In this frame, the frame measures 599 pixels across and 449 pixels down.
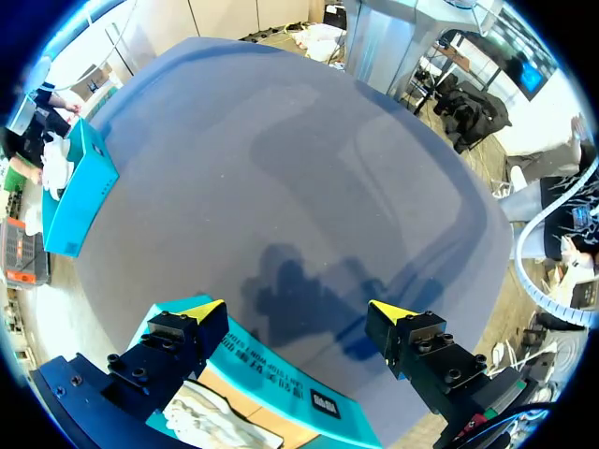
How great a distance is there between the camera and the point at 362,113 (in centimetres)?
39.5

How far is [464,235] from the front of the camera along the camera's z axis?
0.338 meters

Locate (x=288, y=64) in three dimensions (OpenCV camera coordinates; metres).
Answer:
(-0.028, -0.489, 0.438)

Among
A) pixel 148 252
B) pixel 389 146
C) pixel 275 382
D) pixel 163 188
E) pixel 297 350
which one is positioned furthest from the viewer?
pixel 389 146

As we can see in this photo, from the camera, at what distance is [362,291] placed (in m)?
0.312

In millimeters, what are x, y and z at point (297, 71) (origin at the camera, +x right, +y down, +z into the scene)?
(-3, -442, 428)

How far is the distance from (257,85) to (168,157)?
289 millimetres

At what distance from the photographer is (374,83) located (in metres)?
0.652

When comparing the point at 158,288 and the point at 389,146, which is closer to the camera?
the point at 158,288

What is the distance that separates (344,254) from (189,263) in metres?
0.275

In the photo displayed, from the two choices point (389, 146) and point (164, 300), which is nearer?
point (164, 300)

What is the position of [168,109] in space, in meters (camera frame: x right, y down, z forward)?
(-0.372, -0.340, 0.399)

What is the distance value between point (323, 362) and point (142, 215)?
0.462 metres

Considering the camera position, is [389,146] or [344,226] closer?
[344,226]

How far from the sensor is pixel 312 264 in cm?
32.0

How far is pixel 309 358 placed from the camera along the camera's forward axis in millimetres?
284

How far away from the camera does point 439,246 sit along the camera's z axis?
33.1cm

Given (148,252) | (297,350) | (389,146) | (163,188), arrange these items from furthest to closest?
1. (389,146)
2. (163,188)
3. (148,252)
4. (297,350)

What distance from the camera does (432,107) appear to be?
141.6 centimetres

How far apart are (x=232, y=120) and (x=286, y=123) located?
0.415 feet

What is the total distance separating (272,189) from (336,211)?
119mm

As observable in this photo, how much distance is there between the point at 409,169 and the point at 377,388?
0.457 metres

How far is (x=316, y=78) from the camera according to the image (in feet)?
1.384
